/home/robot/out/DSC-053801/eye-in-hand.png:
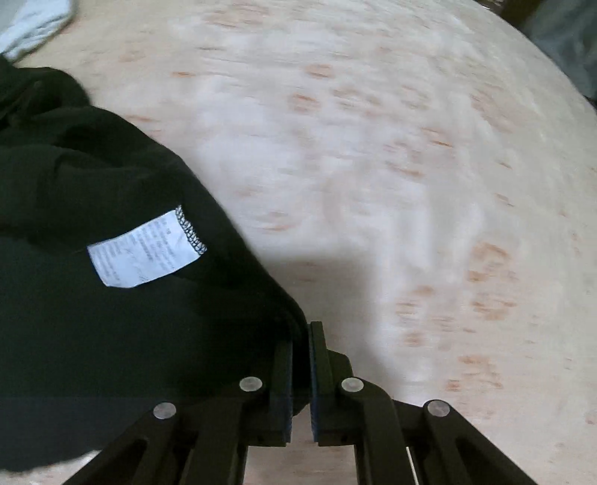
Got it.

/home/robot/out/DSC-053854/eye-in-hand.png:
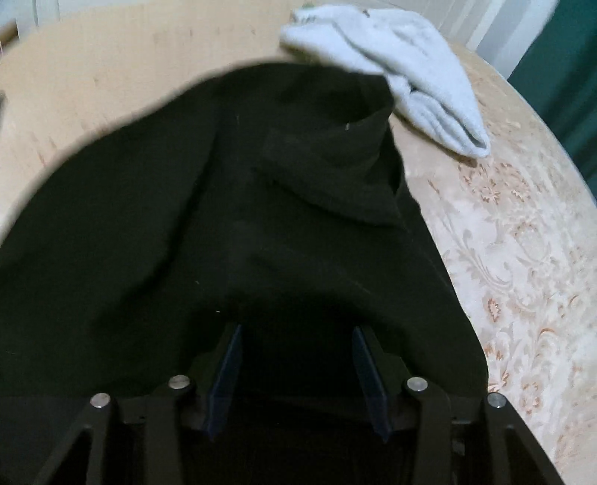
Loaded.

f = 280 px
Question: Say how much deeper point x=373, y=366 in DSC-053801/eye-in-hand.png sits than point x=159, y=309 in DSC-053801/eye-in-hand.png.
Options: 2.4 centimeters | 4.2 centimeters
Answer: 4.2 centimeters

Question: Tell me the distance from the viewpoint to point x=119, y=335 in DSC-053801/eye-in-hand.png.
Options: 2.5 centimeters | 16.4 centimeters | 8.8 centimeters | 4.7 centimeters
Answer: 8.8 centimeters

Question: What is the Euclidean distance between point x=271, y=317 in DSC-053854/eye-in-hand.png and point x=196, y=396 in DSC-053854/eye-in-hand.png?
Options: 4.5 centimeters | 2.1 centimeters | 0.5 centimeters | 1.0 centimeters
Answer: 4.5 centimeters

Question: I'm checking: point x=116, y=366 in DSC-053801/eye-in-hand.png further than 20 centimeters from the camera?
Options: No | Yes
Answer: No

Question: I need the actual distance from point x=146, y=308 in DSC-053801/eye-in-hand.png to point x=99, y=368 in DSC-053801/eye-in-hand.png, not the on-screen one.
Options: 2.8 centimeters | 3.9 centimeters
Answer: 3.9 centimeters

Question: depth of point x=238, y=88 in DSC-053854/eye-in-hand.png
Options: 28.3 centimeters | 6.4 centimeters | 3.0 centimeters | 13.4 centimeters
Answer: 13.4 centimeters

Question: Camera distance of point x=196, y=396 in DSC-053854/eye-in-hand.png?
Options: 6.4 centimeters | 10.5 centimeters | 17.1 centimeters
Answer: 6.4 centimeters

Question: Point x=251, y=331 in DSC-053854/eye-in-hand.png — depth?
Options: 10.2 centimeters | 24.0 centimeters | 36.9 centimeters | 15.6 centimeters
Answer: 10.2 centimeters

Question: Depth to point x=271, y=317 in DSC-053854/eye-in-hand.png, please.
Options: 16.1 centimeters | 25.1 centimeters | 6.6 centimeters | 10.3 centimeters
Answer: 10.3 centimeters

